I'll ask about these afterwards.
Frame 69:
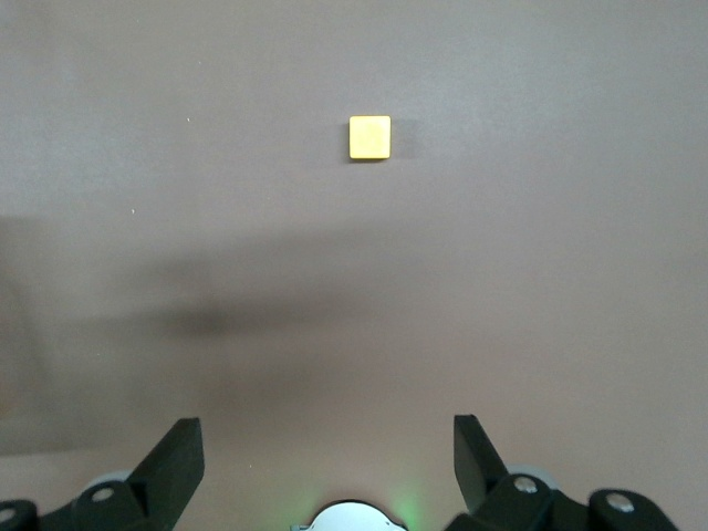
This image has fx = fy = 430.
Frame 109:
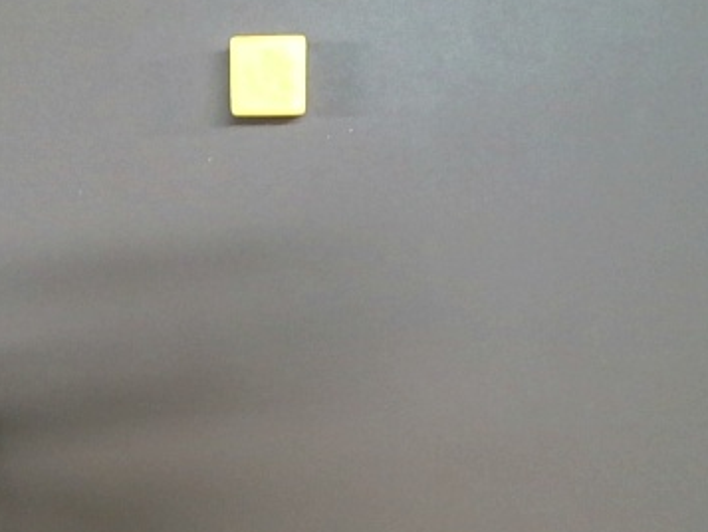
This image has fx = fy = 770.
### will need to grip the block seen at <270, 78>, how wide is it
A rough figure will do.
about 53mm

